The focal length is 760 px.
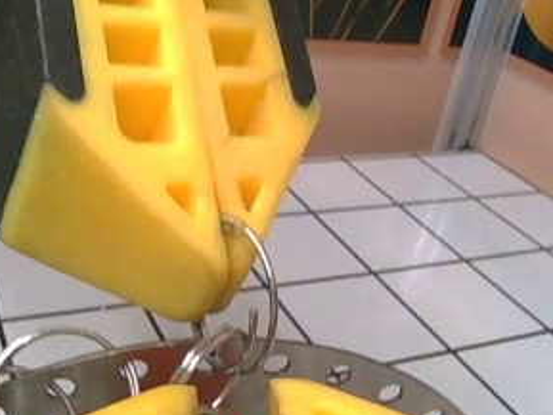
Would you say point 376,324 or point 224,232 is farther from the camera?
point 376,324

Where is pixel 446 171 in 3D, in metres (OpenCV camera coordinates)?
(0.188, -0.042, 0.858)

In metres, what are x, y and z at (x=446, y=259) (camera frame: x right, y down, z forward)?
(0.147, 0.044, 0.679)

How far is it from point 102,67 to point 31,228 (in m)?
0.028

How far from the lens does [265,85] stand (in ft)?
0.429

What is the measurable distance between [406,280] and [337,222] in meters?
0.094

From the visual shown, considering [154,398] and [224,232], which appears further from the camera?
[224,232]

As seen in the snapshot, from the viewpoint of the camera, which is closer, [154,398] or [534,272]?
[154,398]

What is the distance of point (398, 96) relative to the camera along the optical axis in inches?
36.63

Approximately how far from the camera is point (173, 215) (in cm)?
11.0

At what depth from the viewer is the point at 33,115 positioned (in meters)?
0.108

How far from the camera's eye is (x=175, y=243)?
111 mm

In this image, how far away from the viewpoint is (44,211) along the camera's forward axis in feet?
0.377

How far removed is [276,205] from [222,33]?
0.104 feet

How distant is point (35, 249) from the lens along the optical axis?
12.1 cm

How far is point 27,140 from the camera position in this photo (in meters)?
0.110

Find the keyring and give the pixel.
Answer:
(274,285)
